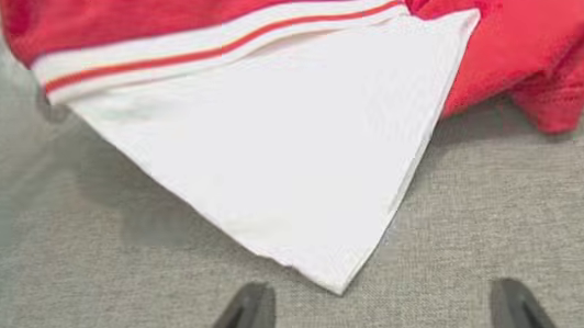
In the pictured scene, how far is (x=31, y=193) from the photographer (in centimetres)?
31.0

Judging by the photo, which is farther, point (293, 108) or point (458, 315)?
point (293, 108)

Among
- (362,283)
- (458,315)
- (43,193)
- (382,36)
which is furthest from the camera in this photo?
(43,193)

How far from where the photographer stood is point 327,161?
0.760 ft

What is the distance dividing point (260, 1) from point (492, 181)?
0.137m

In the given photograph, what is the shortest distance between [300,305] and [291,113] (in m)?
0.090

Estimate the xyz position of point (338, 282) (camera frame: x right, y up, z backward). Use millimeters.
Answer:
(17, -43, -194)

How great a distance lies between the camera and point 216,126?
0.248 meters

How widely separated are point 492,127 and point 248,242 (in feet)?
0.379

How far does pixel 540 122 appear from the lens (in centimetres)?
21.7

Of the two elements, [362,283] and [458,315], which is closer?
[458,315]

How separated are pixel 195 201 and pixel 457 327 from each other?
116 millimetres

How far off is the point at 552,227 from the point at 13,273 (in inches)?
9.41

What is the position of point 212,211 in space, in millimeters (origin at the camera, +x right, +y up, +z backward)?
(-32, -20, -225)

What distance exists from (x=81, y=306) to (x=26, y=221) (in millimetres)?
80

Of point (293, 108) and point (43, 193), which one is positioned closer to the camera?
point (293, 108)

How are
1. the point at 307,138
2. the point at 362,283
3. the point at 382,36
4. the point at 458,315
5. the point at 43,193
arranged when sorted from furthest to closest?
the point at 43,193
the point at 382,36
the point at 307,138
the point at 362,283
the point at 458,315

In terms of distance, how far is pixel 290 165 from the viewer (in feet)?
0.768

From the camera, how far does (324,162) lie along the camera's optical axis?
0.761 ft

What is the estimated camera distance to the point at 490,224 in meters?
0.195

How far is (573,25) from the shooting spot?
210 millimetres

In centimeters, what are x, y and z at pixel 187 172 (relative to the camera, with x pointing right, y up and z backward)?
(-4.3, -0.5, -23.5)

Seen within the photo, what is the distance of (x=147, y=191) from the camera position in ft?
0.903
